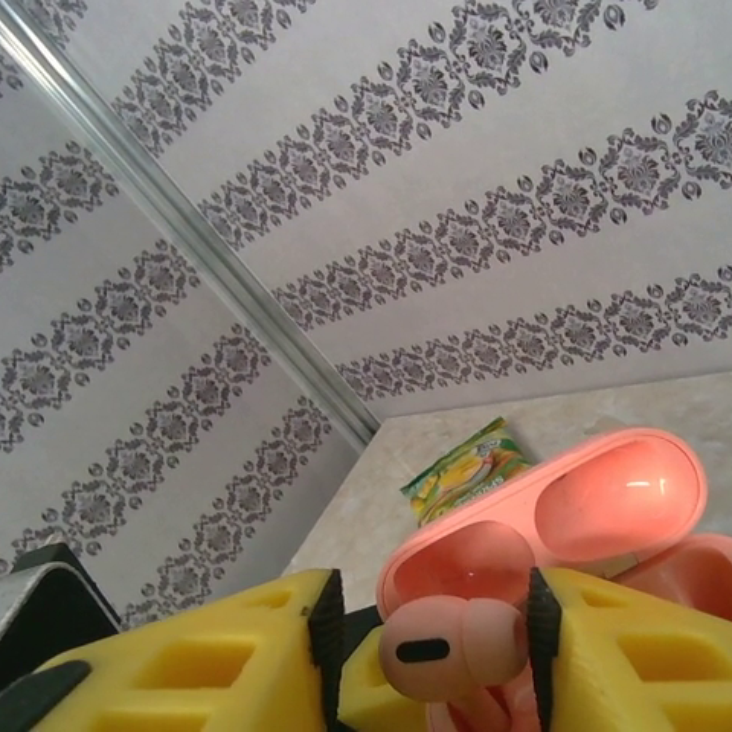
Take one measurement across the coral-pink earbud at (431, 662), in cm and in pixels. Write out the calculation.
Real size ≈ 2.1 cm
Endpoints: (381, 660), (524, 666)
Apparent size = sqrt((524 - 381)^2 + (666 - 660)^2) = 143 px
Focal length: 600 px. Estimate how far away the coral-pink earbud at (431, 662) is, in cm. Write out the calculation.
Distance = focal length * real size / apparent size = 600 * 2.1 / 143 = 8.8 cm
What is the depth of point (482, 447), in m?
0.623
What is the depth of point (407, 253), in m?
0.625
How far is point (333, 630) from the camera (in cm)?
9.1
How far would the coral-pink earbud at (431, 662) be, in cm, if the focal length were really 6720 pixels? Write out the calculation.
Distance = focal length * real size / apparent size = 6720 * 2.1 / 143 = 98.7 cm
